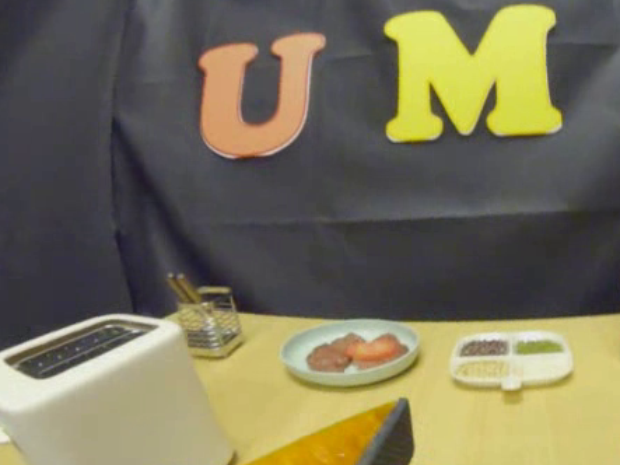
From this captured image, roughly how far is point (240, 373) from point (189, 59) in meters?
0.86

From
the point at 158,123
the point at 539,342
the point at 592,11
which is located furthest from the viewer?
the point at 158,123

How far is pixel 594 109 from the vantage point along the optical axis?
710 mm

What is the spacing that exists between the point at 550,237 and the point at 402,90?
46.3 centimetres

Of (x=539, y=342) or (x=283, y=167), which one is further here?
(x=283, y=167)

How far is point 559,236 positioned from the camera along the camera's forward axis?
30.29 inches

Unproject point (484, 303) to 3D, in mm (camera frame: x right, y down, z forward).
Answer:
(344, 167, 850)

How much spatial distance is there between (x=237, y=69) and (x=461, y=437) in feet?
3.25

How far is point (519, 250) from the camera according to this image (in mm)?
806

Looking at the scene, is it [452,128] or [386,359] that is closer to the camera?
[386,359]

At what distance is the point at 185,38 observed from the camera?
1.08 metres

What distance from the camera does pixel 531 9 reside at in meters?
0.74

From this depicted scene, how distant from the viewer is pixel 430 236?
88.1 centimetres

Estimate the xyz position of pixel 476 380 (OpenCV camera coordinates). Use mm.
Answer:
(189, 213, 505)

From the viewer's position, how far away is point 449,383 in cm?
53.9

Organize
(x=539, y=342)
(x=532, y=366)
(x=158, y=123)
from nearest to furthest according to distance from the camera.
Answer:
(x=532, y=366) → (x=539, y=342) → (x=158, y=123)

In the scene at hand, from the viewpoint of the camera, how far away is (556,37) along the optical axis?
72.9 cm

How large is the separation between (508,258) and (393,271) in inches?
9.39

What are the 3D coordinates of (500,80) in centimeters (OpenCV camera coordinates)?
(35.7, -35.1, 79.3)

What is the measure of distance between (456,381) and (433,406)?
0.245 ft

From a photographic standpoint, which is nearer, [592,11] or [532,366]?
[532,366]

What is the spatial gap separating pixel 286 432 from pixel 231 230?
0.66 metres

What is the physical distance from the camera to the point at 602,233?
731 millimetres
